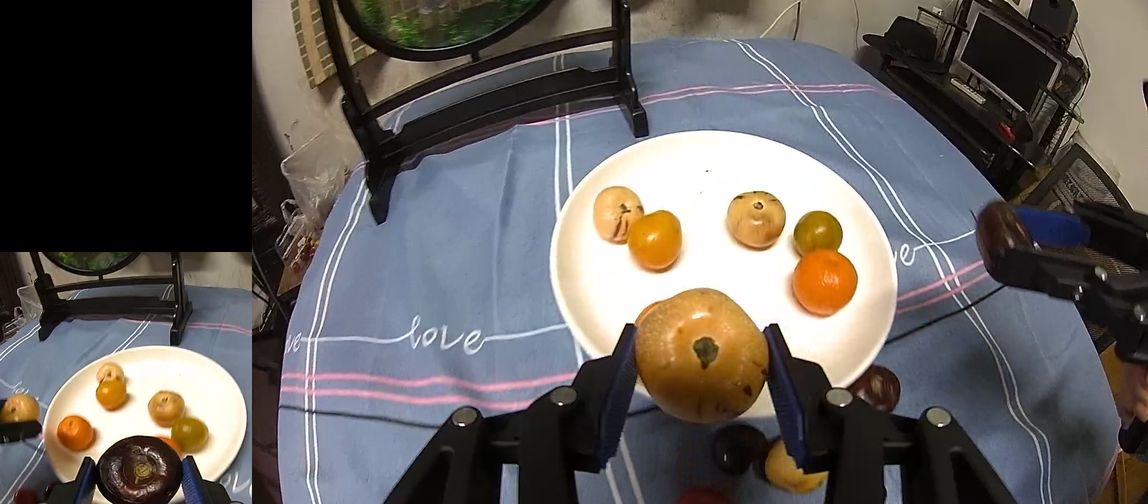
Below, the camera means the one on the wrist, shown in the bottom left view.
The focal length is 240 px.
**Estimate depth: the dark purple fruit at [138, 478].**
10.6 centimeters

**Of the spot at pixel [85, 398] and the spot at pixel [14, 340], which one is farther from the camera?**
the spot at pixel [14, 340]

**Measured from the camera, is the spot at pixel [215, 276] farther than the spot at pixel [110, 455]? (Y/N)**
Y

